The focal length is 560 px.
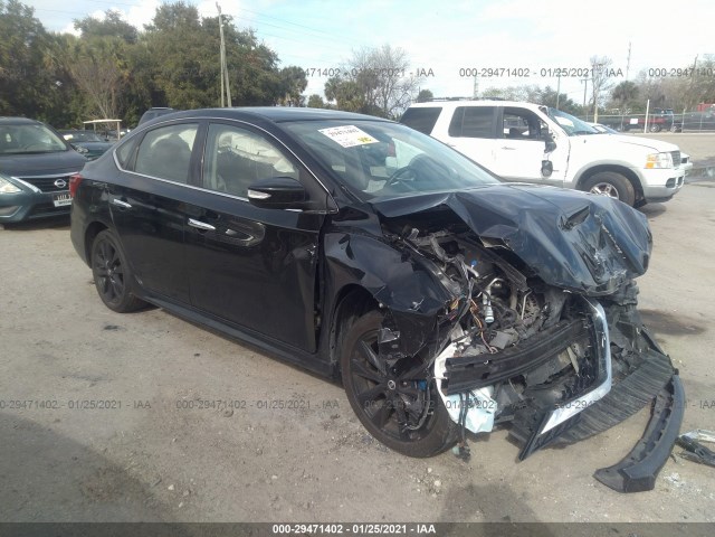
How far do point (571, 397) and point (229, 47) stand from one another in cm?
4215

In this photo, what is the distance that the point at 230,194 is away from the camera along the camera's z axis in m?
3.70

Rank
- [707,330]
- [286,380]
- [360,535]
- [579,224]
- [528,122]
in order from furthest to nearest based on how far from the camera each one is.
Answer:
1. [528,122]
2. [707,330]
3. [286,380]
4. [579,224]
5. [360,535]

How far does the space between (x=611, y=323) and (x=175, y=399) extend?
275cm

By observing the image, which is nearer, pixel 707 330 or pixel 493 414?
pixel 493 414

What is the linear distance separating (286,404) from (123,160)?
2620 mm

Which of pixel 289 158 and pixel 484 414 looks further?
pixel 289 158

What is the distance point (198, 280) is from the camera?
13.0ft

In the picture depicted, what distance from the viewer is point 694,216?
998 cm

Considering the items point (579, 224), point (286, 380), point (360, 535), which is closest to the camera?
point (360, 535)

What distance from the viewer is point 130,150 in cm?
473

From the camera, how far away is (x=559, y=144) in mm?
9336

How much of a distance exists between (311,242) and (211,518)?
1.50m

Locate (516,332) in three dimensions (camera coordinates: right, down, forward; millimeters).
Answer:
(825, 333, 2898)

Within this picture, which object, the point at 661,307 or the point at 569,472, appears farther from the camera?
the point at 661,307

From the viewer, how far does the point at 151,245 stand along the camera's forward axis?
429 cm

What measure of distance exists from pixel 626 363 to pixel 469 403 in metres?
1.23

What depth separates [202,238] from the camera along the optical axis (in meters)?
3.79

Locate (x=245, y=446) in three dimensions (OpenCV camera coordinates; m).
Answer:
(-0.63, 1.00, 3.15)

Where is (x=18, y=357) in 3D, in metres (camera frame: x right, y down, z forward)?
(-2.57, 0.67, 4.24)

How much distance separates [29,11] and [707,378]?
42049mm

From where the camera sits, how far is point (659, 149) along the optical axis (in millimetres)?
9070

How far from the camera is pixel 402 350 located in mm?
2789
